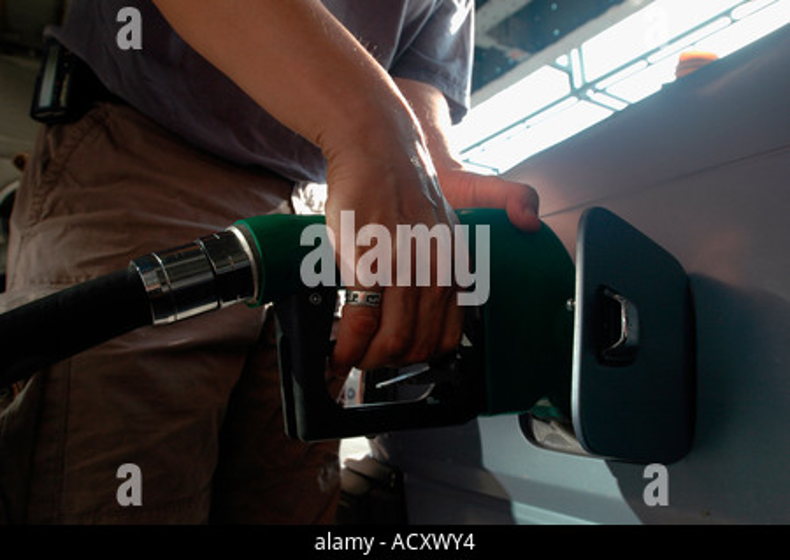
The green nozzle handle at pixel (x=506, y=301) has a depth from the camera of 40cm.
